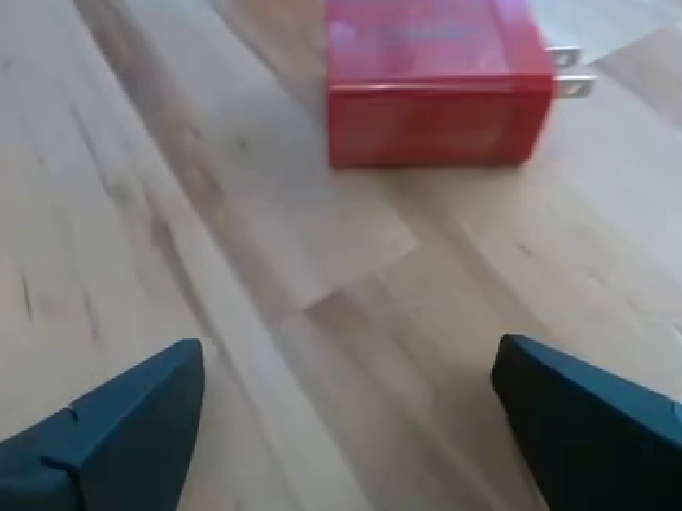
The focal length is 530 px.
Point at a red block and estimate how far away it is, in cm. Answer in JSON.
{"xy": [441, 70], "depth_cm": 11.7}
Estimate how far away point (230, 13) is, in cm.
17.1
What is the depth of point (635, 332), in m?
0.113
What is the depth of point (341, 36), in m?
0.124
